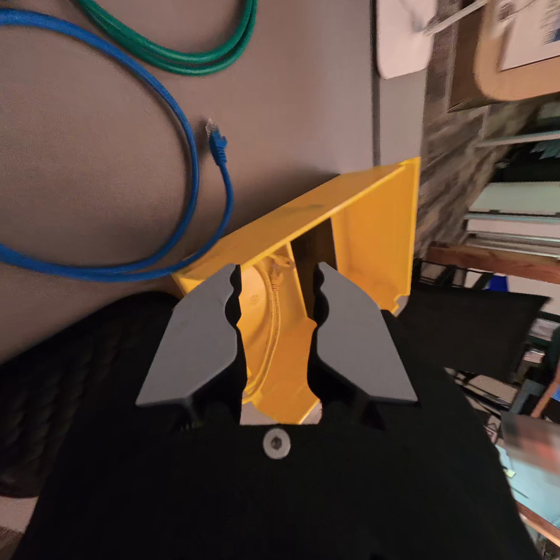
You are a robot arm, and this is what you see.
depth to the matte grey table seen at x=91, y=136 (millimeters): 166
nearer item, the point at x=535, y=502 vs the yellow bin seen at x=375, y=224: yellow bin seen at x=375, y=224
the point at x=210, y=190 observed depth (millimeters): 232
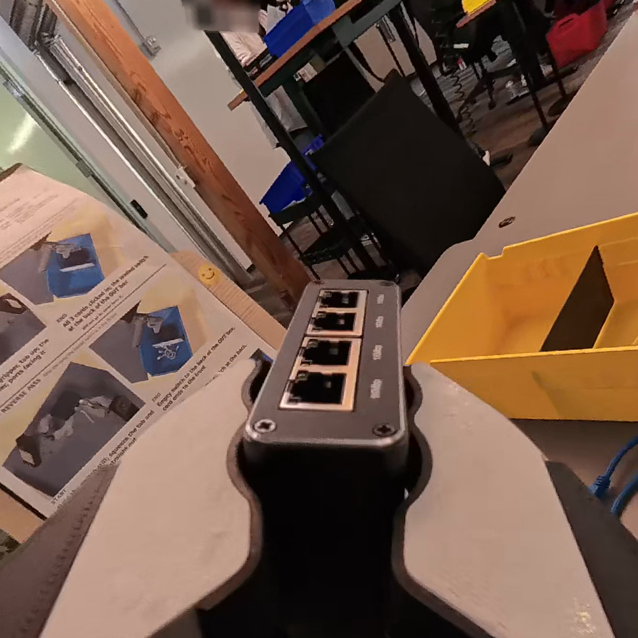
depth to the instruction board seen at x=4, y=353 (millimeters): 503
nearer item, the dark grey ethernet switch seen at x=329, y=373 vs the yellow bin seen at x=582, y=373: dark grey ethernet switch
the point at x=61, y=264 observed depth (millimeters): 562
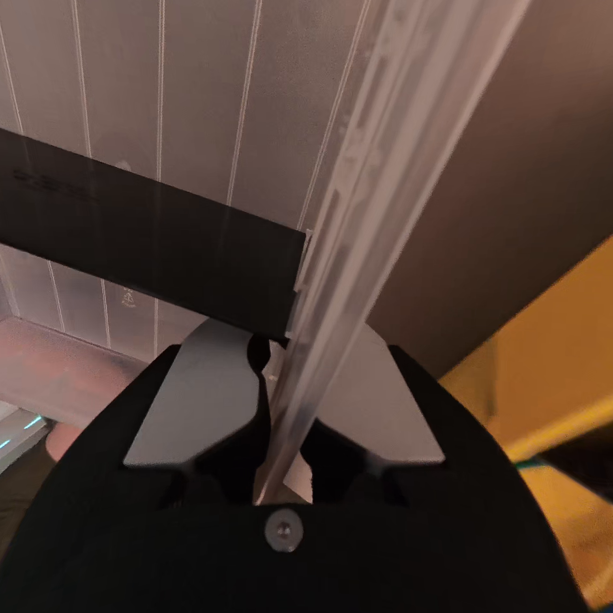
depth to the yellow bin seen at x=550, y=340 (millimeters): 140
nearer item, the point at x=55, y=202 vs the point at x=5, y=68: point at x=55, y=202
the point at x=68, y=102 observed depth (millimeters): 141
